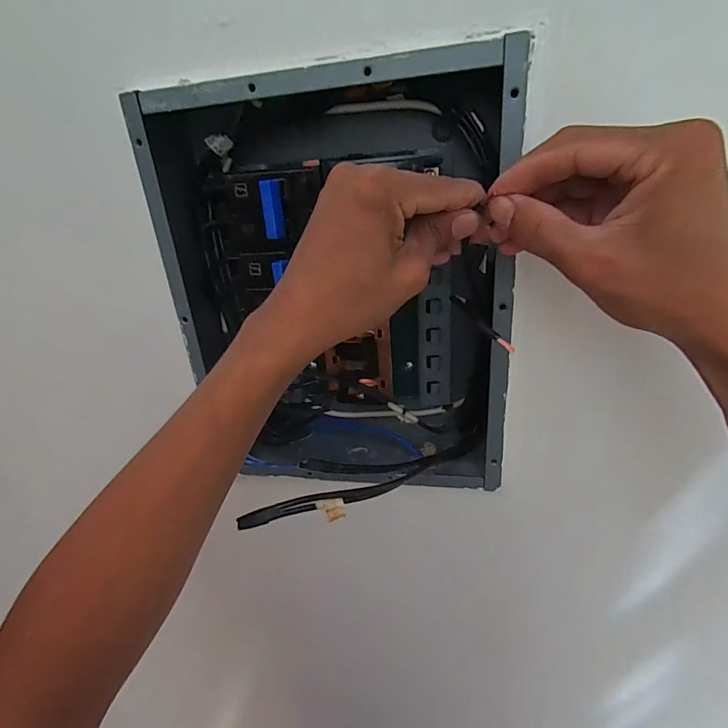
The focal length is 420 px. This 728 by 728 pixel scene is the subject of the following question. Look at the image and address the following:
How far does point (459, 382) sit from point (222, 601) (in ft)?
3.225

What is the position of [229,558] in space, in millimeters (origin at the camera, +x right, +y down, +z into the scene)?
(-341, 491, 1068)

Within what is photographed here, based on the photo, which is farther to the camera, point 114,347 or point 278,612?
point 278,612

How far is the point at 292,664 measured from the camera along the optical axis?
3.660 feet

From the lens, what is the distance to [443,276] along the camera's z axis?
344 millimetres

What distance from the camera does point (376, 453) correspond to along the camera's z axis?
1.321 feet

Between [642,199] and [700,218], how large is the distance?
0.023 metres

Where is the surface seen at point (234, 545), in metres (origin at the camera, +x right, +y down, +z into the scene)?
(-0.330, 0.462, 1.075)

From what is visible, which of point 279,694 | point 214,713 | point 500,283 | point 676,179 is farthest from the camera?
point 279,694

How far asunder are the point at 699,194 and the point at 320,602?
1.228m

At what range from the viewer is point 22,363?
492 millimetres

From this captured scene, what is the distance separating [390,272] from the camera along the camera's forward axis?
0.209 metres

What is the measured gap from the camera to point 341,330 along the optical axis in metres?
0.217

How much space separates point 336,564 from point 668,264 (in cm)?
117.8

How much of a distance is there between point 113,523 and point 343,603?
112.3cm

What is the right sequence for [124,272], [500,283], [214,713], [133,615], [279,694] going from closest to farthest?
[133,615] → [500,283] → [124,272] → [214,713] → [279,694]

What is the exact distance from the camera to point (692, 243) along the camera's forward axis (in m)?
0.173

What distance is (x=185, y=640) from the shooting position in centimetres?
99.1

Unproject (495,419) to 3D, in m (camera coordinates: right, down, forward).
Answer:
(0.098, 0.041, 0.314)

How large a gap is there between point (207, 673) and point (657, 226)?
1238 millimetres

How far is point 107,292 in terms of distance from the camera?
55.9cm

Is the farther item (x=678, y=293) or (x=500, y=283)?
(x=500, y=283)

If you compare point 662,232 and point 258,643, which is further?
point 258,643
